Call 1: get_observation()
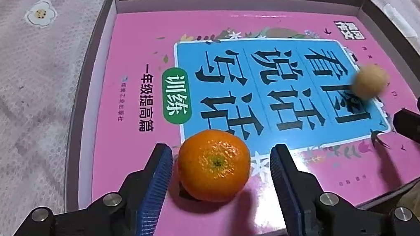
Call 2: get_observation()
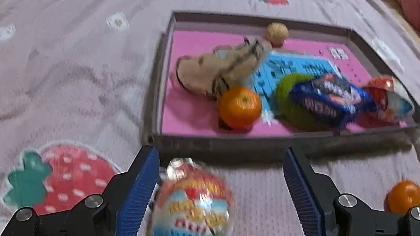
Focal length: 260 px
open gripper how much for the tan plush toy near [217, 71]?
Roughly 1.5 inches.
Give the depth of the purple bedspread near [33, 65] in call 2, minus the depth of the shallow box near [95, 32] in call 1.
2.9 inches.
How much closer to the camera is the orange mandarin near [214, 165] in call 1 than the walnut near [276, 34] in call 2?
9.3 inches.
